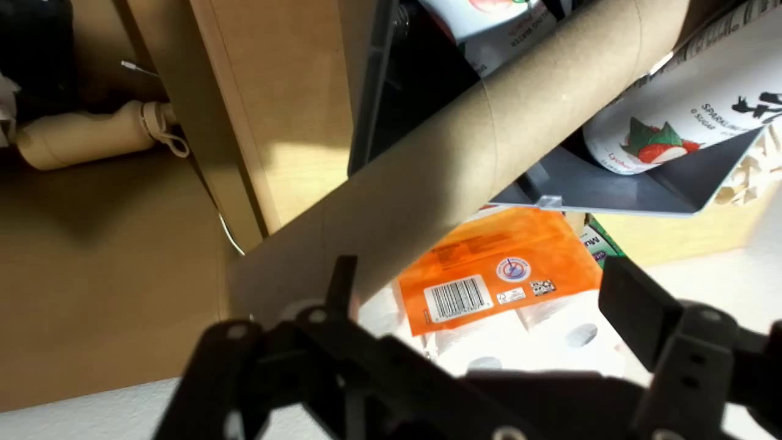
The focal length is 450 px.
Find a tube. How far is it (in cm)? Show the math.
Position in the image: (477, 140)
Endpoints: (429, 119), (489, 199)
Apparent span = √((489 - 429)² + (199 - 119)²) = 100 px
True span ≈ 4.4 cm
Distance = focal length · true span / apparent span = 450 · 4.4 / 100 = 19.8 cm
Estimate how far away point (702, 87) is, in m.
0.217
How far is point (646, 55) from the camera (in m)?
0.211
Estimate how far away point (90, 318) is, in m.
0.671
